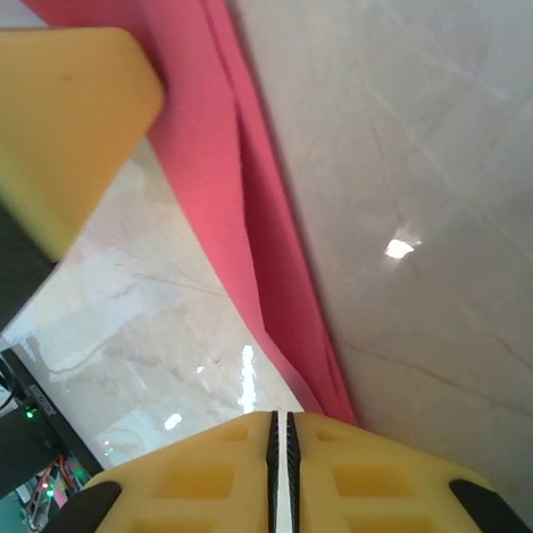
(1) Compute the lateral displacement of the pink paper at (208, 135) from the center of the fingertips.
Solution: 1.4 cm to the left
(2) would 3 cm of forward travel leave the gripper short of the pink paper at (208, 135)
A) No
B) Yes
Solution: A
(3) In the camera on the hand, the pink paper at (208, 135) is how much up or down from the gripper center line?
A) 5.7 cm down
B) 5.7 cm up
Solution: B
